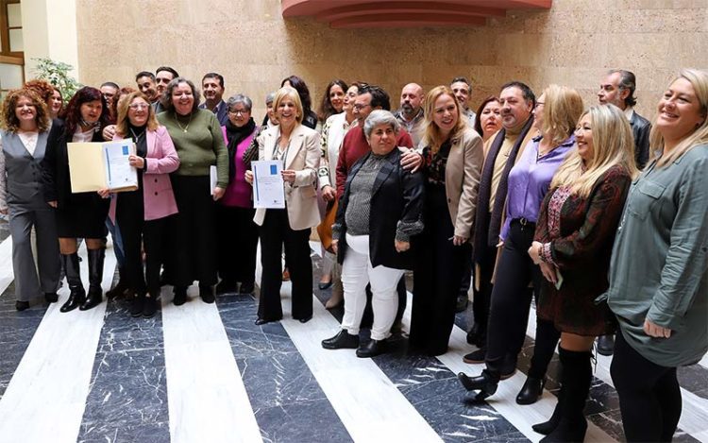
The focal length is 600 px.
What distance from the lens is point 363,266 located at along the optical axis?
378 cm

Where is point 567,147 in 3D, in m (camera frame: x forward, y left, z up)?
(2.85, -1.01, 0.35)

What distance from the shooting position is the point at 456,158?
11.5ft

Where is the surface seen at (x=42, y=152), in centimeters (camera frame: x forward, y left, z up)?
(443, 230, 51)

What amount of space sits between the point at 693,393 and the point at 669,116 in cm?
191

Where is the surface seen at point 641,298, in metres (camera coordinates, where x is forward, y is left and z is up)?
(2.14, -1.02, -0.27)

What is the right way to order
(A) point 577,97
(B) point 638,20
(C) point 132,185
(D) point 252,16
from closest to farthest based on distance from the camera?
(A) point 577,97, (C) point 132,185, (B) point 638,20, (D) point 252,16

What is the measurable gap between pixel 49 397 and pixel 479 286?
2.52 m

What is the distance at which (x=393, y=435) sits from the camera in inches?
112

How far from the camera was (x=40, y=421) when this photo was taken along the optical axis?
2996 mm

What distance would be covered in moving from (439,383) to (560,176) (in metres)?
1.42

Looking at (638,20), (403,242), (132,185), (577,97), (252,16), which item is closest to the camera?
(577,97)

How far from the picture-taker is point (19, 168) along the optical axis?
4430 millimetres

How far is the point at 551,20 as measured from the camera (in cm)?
680

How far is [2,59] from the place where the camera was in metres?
10.7

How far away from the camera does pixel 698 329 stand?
2.06m

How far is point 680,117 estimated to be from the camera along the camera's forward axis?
204cm

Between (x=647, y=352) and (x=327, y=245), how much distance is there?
2.95m

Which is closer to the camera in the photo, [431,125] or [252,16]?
[431,125]

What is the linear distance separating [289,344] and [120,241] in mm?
1816

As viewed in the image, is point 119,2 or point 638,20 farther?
point 119,2

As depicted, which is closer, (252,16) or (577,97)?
(577,97)

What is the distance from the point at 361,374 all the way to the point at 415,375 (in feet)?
1.05
